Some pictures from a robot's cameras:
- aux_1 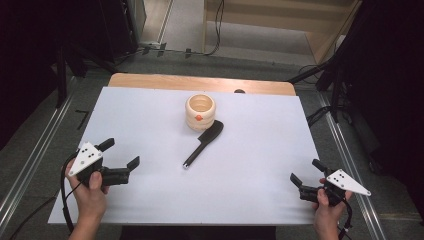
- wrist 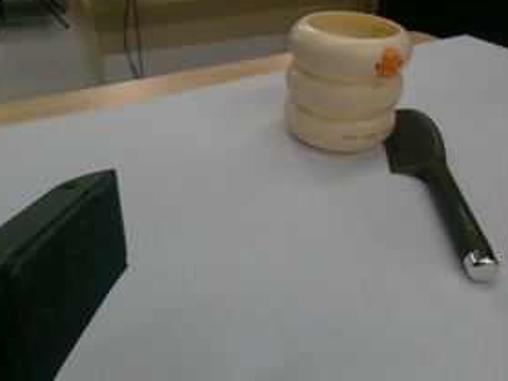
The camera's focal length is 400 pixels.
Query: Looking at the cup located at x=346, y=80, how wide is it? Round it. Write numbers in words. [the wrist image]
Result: ten centimetres
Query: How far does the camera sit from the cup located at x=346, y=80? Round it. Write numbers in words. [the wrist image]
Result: thirty centimetres
